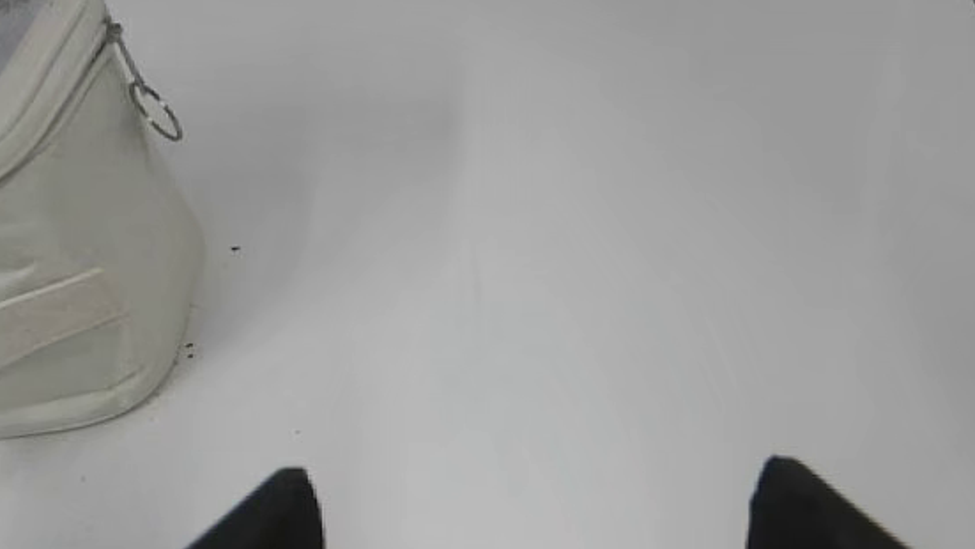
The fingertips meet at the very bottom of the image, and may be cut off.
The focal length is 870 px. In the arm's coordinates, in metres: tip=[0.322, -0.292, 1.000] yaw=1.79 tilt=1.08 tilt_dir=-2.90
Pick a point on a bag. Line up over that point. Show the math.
Bag: at (68, 262)
Going straight down, the gripper lands: below the picture
Gap right in the picture ≈ -0.173 m
Gap up in the picture ≈ 0.172 m
Picture right, in the arm's axes = (cos(yaw), sin(yaw)) = (cos(1.79), sin(1.79)) = (-0.217, 0.976)
Picture up, in the arm's axes = (-sin(yaw), cos(yaw)) = (-0.976, -0.217)
Move = gap right * picture right + gap up * picture up = -0.173 * (-0.217, 0.976) + 0.172 * (-0.976, -0.217) = (-0.130, -0.206) m
New position = tip + move = (0.322, -0.292) + (-0.130, -0.206) = (0.192, -0.498) m
Distance to move = sqrt((-0.130)^2 + (-0.206)^2) = 0.244 m
Lined up before the move (within 0.02 m)? 0.244 >= 0.02, so no
